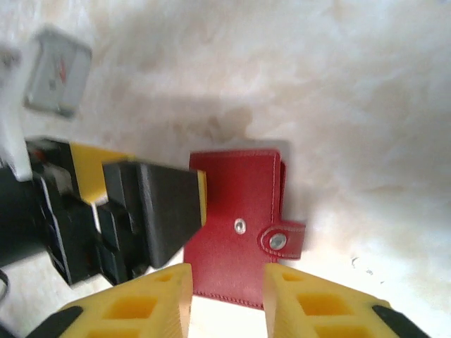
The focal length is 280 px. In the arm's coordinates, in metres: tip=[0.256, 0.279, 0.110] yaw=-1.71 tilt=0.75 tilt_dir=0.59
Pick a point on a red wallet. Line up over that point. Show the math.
Red wallet: pixel (244, 235)
Where the gripper would land: (304, 239)
Gap right in the picture ≈ -0.037 m
Gap up in the picture ≈ 0.002 m
Picture right, in the arm's axes = (cos(yaw), sin(yaw)) = (cos(-1.71), sin(-1.71)) = (-0.139, -0.990)
Picture up, in the arm's axes = (-sin(yaw), cos(yaw)) = (0.990, -0.139)
Move = gap right × picture right + gap up × picture up = -0.037 × (-0.139, -0.990) + 0.002 × (0.990, -0.139) = (0.007, 0.036) m
Goal = tip + move = (0.256, 0.279) + (0.007, 0.036) = (0.263, 0.315) m
Distance to move = √(0.007² + 0.036²) = 0.037 m
Lined up before the move (within 0.02 m)? 0.037 ≥ 0.02, so no
